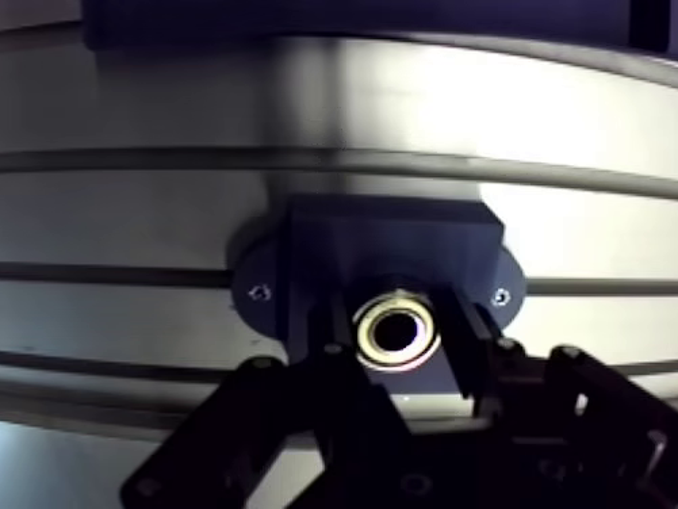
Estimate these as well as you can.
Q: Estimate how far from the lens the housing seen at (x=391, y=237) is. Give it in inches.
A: Around 6.9in.
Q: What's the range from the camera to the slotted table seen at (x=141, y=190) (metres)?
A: Around 0.186m.
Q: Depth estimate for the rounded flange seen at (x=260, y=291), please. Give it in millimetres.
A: Around 196mm.
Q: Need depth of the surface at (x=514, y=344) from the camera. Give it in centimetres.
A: Around 13.9cm.
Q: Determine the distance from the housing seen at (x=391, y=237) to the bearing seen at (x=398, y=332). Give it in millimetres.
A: Around 34mm.
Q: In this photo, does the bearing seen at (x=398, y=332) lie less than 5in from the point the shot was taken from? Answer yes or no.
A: No.
